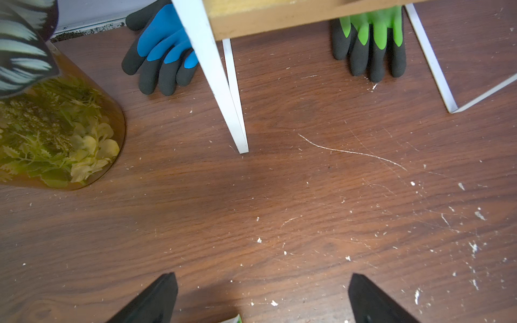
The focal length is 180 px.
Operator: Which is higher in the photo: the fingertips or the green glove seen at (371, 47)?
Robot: the green glove seen at (371, 47)
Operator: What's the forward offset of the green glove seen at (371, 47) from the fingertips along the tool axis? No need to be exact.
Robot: 9 inches
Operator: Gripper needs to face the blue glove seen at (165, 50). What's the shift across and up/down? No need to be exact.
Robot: left by 5 inches, up by 5 inches
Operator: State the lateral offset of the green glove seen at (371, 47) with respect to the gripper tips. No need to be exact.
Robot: right by 6 inches
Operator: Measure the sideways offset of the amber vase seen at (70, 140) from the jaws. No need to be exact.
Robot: left by 8 inches
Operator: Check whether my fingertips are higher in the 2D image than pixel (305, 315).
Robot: yes
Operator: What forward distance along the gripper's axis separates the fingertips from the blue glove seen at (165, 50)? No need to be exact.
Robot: 9 inches
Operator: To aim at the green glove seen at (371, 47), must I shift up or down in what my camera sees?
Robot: up
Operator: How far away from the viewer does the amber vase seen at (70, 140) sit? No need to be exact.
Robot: 8 inches
